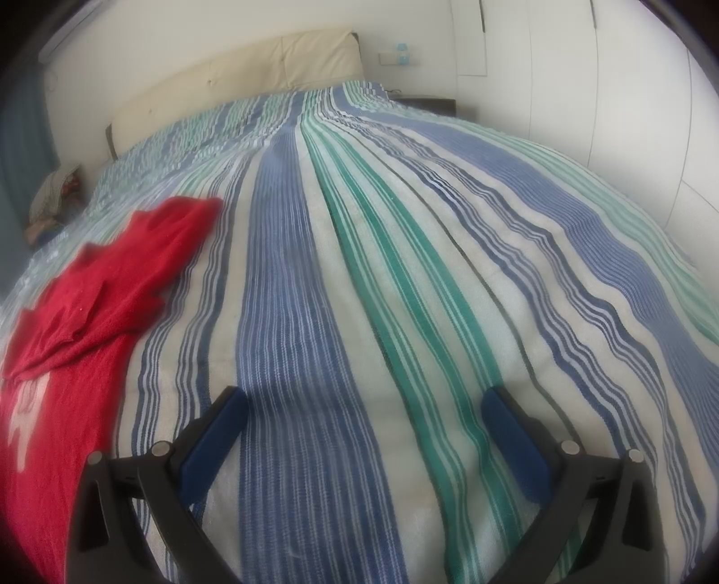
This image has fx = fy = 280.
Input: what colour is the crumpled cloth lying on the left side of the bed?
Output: bright red, with a pale patch
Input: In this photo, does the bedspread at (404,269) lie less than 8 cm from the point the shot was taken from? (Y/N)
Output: N
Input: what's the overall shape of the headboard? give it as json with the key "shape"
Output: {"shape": "long rectangle"}
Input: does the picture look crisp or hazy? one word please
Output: hazy
